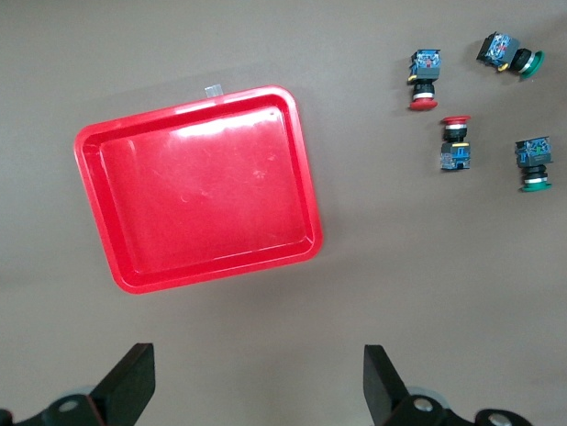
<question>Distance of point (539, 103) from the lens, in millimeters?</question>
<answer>538</answer>
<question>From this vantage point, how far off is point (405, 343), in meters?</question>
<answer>0.601</answer>
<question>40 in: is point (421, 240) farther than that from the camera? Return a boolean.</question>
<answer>False</answer>
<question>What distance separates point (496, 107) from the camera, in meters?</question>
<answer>0.539</answer>
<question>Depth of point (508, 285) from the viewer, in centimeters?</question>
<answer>58.6</answer>
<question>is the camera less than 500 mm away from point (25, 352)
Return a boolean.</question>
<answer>False</answer>
